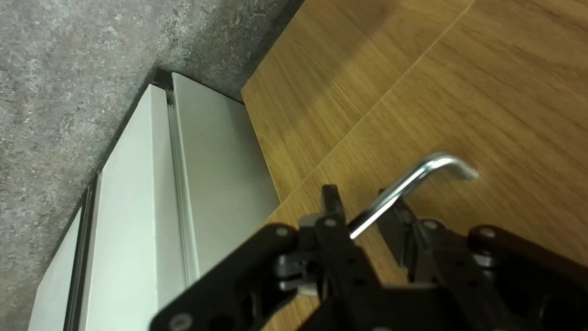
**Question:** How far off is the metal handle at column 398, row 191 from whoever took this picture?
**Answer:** approximately 5.8 in

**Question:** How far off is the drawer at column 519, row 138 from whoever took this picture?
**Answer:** approximately 5.6 in

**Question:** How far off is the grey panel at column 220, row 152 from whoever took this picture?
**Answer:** approximately 28.3 in

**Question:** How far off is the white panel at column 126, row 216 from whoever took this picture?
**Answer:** approximately 22.9 in

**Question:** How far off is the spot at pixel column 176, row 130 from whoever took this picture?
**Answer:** approximately 27.2 in

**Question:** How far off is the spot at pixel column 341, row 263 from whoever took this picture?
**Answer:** approximately 3.8 in

